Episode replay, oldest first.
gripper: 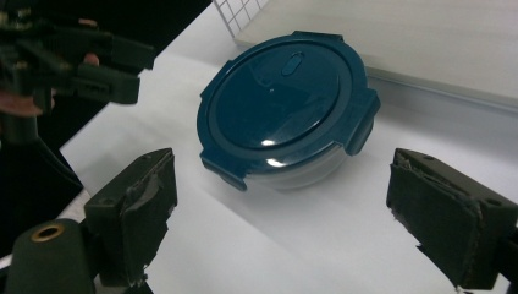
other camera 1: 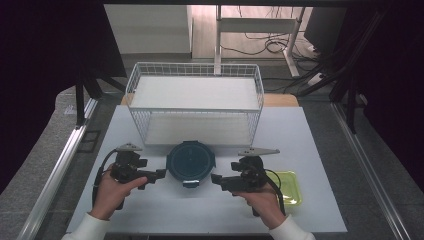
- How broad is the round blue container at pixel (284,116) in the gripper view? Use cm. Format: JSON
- {"result_cm": 14.2}
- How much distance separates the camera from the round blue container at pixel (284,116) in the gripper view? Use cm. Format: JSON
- {"result_cm": 20.2}
